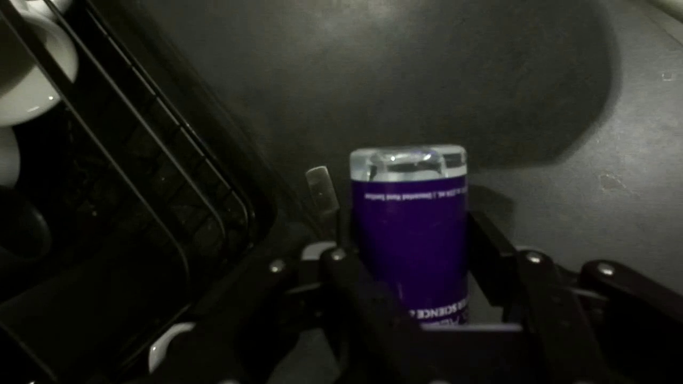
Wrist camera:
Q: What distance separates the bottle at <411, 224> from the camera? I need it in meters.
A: The bottle at <411, 224> sits 0.143 meters from the camera.
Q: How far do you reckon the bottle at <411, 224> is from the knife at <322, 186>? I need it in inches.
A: In the real scene, the bottle at <411, 224> and the knife at <322, 186> are separated by 5.6 inches, point to point.
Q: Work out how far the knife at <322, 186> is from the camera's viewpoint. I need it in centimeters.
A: In camera coordinates, the knife at <322, 186> has a depth of 27.9 centimeters.
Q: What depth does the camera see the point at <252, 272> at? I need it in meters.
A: The point at <252, 272> is at a depth of 0.113 meters.
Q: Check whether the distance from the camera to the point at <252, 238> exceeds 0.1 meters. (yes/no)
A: Yes.
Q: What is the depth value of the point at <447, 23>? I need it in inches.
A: From the lens, the point at <447, 23> is about 9.2 inches away.
